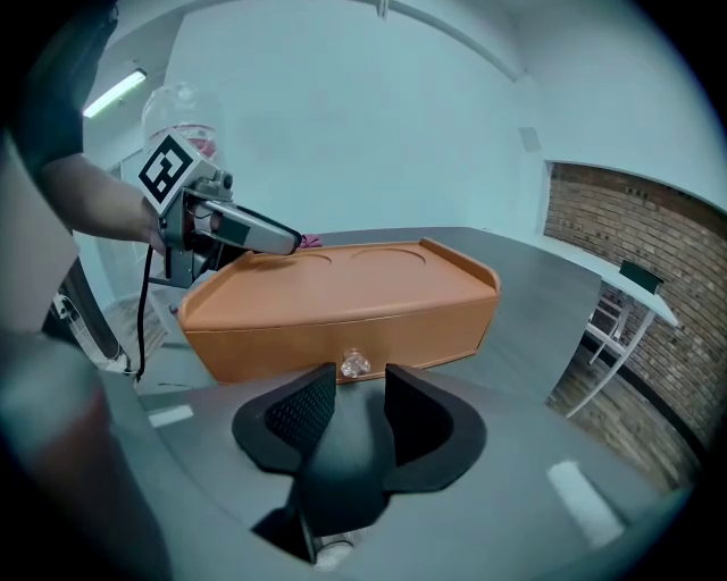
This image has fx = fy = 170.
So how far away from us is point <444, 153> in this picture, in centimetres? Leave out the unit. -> 70
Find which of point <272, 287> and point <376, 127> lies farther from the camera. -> point <376, 127>
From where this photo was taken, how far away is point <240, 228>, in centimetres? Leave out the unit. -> 13
